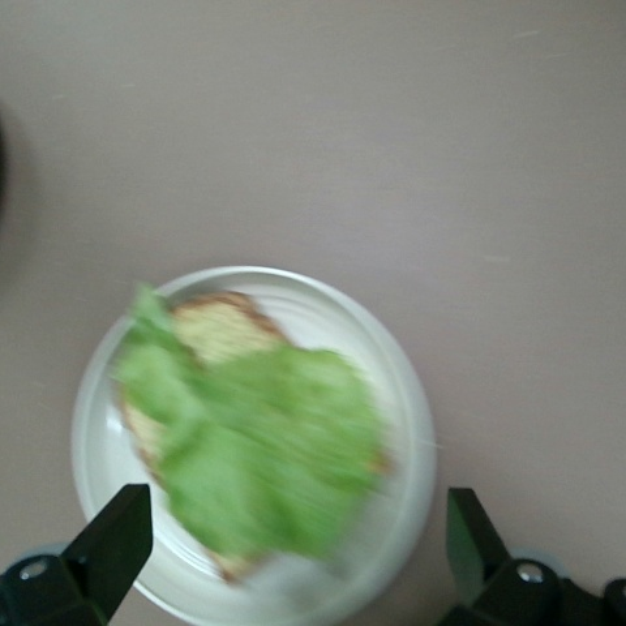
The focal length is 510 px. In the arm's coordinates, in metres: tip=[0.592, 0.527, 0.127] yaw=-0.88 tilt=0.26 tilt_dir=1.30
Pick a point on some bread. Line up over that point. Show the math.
Bread: pixel (224, 329)
Where the gripper would land: (344, 447)
Offset right in the image ≈ -0.067 m
Offset up in the image ≈ 0.065 m
Image right, in the arm's axes = (cos(yaw), sin(yaw)) = (cos(-0.88), sin(-0.88)) = (0.637, -0.771)
Image up, in the arm's axes = (-sin(yaw), cos(yaw)) = (0.771, 0.637)
Move = offset right × image right + offset up × image up = -0.067 × (0.637, -0.771) + 0.065 × (0.771, 0.637) = (0.007, 0.093) m
New position = tip + move = (0.592, 0.527) + (0.007, 0.093) = (0.599, 0.620) m
Distance to move = √(0.007² + 0.093²) = 0.093 m
Lined up before moving (within 0.02 m)? 0.093 ≥ 0.02, so no
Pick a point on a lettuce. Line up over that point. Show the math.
Lettuce: pixel (262, 444)
Where the gripper would land: (344, 447)
Offset right in the image ≈ -0.042 m
Offset up in the image ≈ 0.002 m
Image right, in the arm's axes = (cos(yaw), sin(yaw)) = (cos(-0.88), sin(-0.88)) = (0.637, -0.771)
Image up, in the arm's axes = (-sin(yaw), cos(yaw)) = (0.771, 0.637)
Move = offset right × image right + offset up × image up = -0.042 × (0.637, -0.771) + 0.002 × (0.771, 0.637) = (-0.025, 0.034) m
New position = tip + move = (0.592, 0.527) + (-0.025, 0.034) = (0.567, 0.561) m
Distance to move = √((-0.025)² + 0.034²) = 0.042 m
Lined up before moving (within 0.02 m)? 0.042 ≥ 0.02, so no
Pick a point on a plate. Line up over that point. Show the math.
Plate: pixel (404, 391)
Where the gripper would land: (344, 447)
Offset right in the image ≈ 0.032 m
Offset up in the image ≈ 0.028 m
Image right, in the arm's axes = (cos(yaw), sin(yaw)) = (cos(-0.88), sin(-0.88)) = (0.637, -0.771)
Image up, in the arm's axes = (-sin(yaw), cos(yaw)) = (0.771, 0.637)
Move = offset right × image right + offset up × image up = 0.032 × (0.637, -0.771) + 0.028 × (0.771, 0.637) = (0.042, -0.007) m
New position = tip + move = (0.592, 0.527) + (0.042, -0.007) = (0.634, 0.520) m
Distance to move = √(0.042² + (-0.007)²) = 0.043 m
Lined up before moving (within 0.02 m)? 0.043 ≥ 0.02, so no
